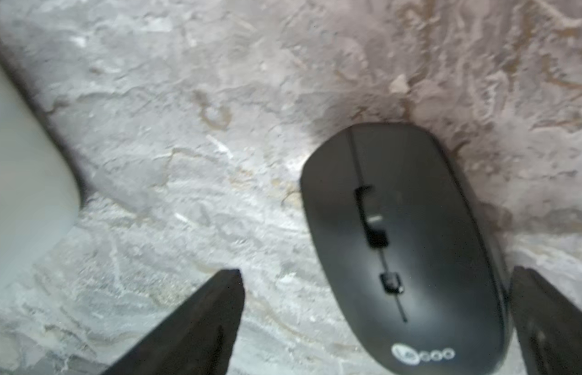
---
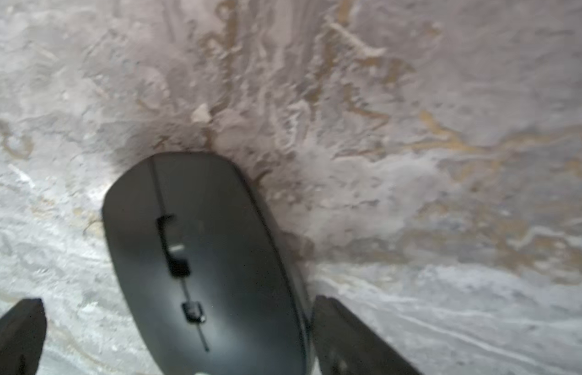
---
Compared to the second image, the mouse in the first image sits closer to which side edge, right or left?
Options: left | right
right
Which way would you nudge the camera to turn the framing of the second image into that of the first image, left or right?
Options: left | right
left
